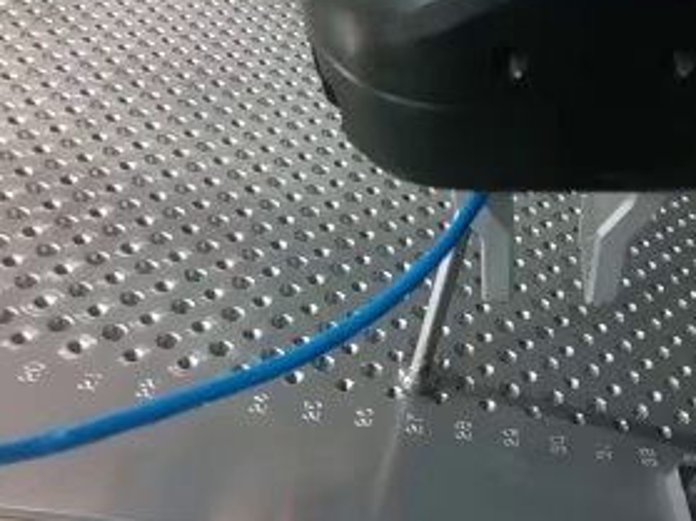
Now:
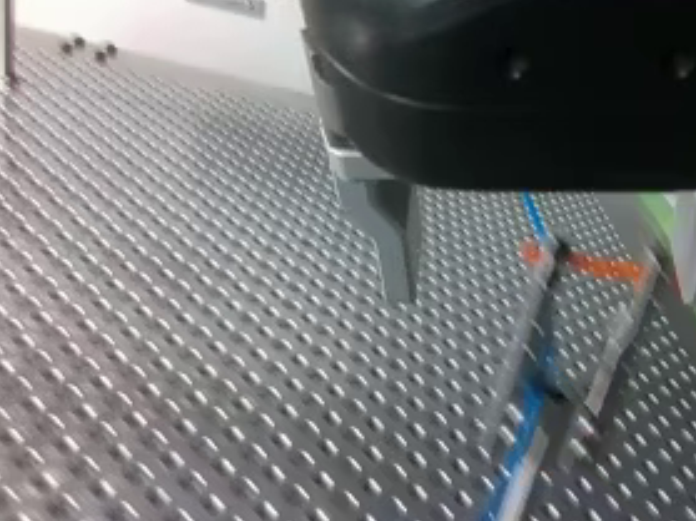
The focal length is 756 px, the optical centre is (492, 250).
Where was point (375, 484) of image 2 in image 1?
[362, 284]
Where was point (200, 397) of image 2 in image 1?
[206, 205]
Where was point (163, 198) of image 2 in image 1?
[164, 21]
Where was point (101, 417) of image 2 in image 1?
[115, 219]
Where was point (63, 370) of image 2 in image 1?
[79, 176]
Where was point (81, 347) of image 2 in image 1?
[95, 157]
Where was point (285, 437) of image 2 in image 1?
[284, 243]
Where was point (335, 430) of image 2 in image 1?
[328, 236]
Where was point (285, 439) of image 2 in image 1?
[283, 245]
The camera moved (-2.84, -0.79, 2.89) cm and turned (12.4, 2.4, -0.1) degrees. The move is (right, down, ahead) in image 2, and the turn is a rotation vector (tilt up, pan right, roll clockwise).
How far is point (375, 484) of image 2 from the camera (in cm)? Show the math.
Match in image 1: (362, 284)
Lens distortion: small
Without the rotation = (362, 284) rotated by (-12.4, -2.4, 0.1) degrees = (324, 453)
Disparity in x = 324 − 375 = -51 px
Pixels from centre = 324 − 492 = -168 px
Depth = (focal length × move right − pixels from centre × move ahead) ÷ disparity = (756 × (-2.84) − (-168) × 2.89) ÷ (-51) = (-2147.04 − (-485.52)) ÷ (-51) = -1661.52 ÷ (-51) = 32.6 cm
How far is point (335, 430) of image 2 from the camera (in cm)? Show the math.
Match in image 1: (328, 236)
Lens distortion: small
Without the rotation = (328, 236) rotated by (-12.4, -2.4, 0.1) degrees = (291, 402)
Disparity in x = 291 − 335 = -44 px
Pixels from centre = 291 − 492 = -201 px
Depth = (focal length × move right − pixels from centre × move ahead) ÷ disparity = (756 × (-2.84) − (-201) × 2.89) ÷ (-44) = (-2147.04 − (-580.89)) ÷ (-44) = -1566.15 ÷ (-44) = 35.6 cm
